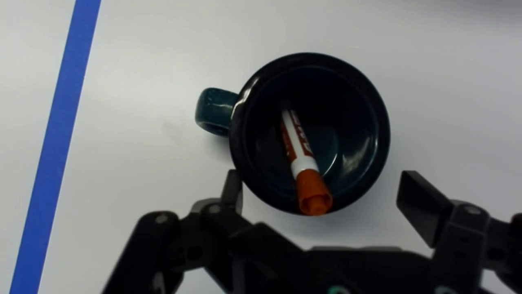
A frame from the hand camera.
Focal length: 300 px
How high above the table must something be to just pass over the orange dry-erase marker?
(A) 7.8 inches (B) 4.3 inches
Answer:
B
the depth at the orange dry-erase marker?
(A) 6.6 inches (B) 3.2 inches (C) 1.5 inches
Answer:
A
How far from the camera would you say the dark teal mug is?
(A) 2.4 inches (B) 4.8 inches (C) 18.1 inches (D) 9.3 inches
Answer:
D
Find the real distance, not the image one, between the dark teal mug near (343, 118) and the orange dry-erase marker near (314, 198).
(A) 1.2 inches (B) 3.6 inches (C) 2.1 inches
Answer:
B
